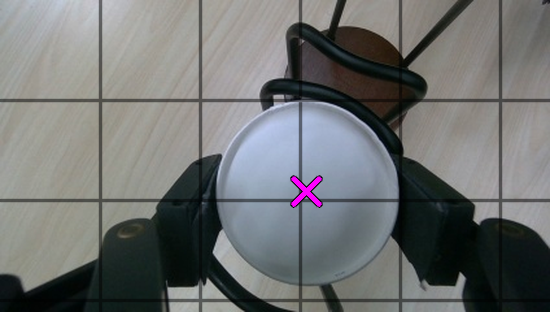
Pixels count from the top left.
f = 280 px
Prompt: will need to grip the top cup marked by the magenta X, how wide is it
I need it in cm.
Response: Width-wise, the top cup marked by the magenta X comes in at 5.2 cm.

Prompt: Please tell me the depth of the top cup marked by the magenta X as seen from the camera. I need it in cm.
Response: Looking through the camera, the top cup marked by the magenta X is about 8.0 cm away.

